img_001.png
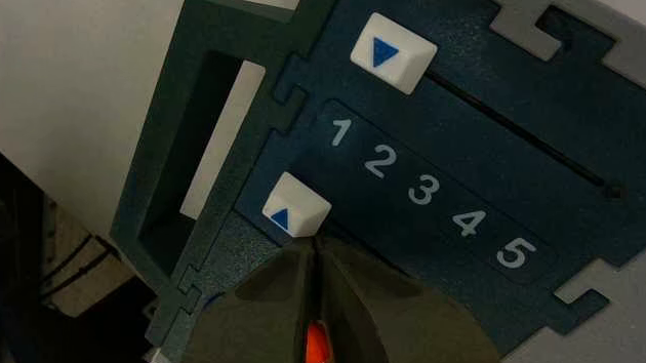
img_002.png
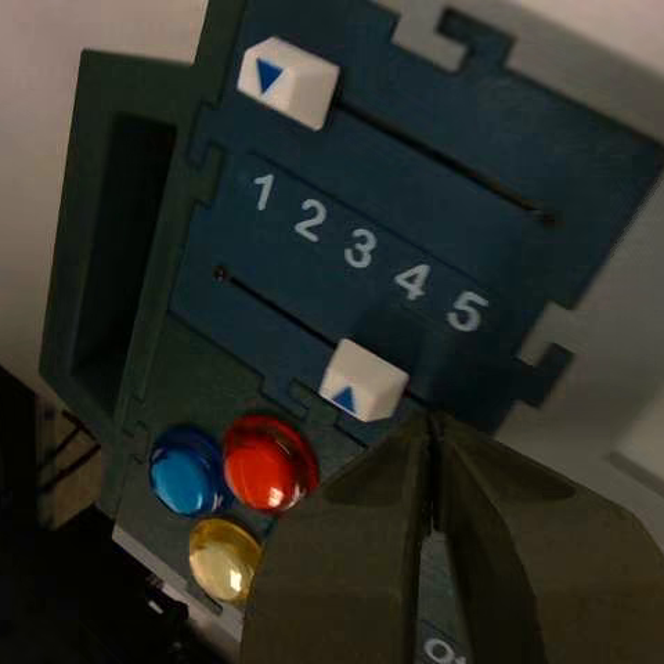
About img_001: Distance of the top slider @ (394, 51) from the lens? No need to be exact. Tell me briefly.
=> Roughly 10 cm.
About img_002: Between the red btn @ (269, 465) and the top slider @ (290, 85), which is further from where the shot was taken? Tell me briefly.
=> The red btn.
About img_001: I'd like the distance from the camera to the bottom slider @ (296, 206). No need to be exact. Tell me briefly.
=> Its depth is about 14 cm.
